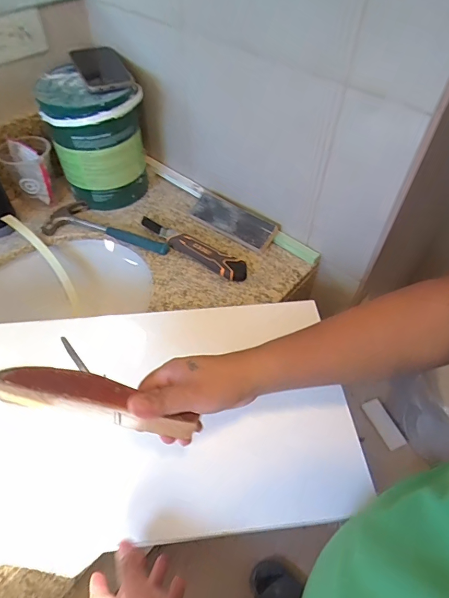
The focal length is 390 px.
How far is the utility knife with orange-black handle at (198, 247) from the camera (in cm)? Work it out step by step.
Edges: (142, 225), (247, 274)
Actual size: about 21.7 cm
Apparent size = sqrt((247 - 142)^2 + (274 - 225)^2) = 116 px
Distance from the camera = focal length * actual size / apparent size = 390 * 21.7 / 116 = 73.0 cm
